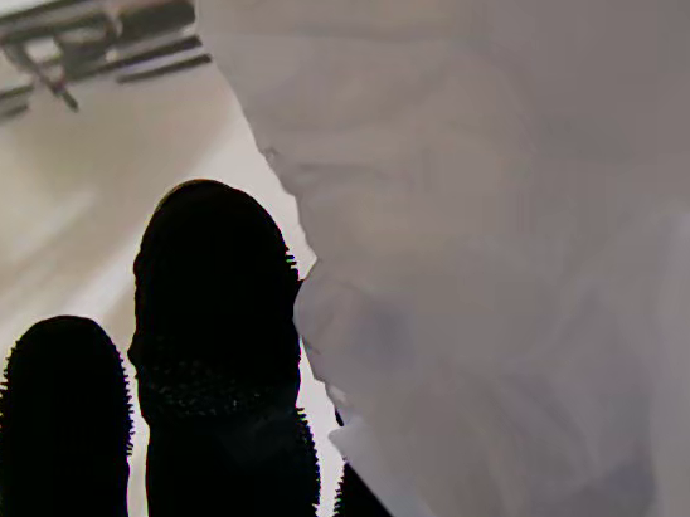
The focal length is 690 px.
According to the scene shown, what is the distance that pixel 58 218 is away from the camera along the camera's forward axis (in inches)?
11.52

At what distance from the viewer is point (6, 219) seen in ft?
0.95

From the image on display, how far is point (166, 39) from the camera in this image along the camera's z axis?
1.044 feet

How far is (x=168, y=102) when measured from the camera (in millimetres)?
312

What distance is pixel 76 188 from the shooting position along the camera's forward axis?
29.7cm

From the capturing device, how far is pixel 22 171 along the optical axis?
0.29m

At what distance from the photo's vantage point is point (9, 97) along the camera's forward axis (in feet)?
0.99

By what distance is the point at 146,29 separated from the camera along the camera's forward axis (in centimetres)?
31.8
